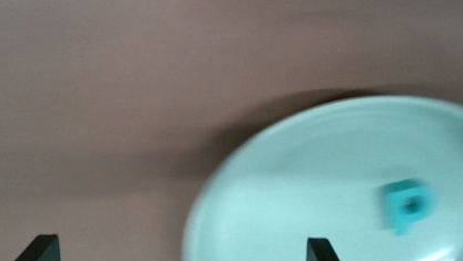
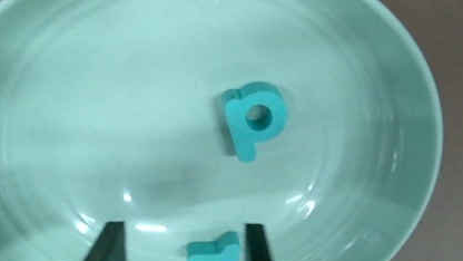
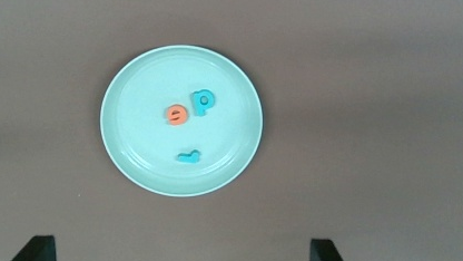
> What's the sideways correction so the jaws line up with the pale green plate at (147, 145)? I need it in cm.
left by 7.3
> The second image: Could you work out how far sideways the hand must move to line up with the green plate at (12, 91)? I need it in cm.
left by 6.5
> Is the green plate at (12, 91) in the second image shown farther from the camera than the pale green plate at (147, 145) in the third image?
No
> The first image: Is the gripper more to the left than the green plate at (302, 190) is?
Yes
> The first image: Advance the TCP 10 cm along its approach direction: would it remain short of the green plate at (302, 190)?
No
